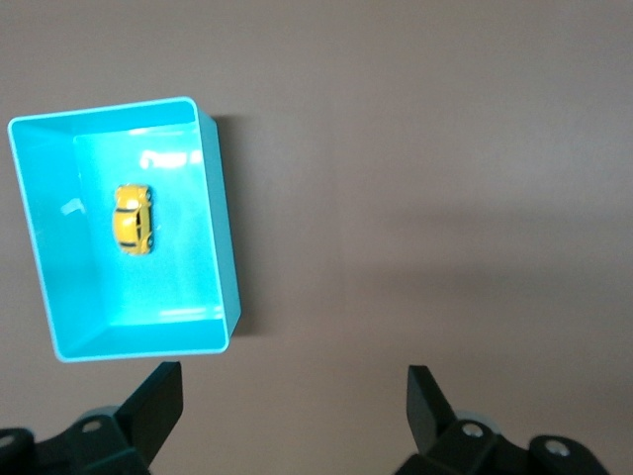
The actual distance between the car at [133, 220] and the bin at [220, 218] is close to 13.1 centimeters.
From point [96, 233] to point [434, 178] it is 51.5 centimeters.
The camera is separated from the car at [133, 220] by 54.5 centimeters.
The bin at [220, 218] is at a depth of 52.6 centimeters.
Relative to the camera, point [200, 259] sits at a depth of 58.4 centimeters.
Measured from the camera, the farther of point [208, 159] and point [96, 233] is point [96, 233].
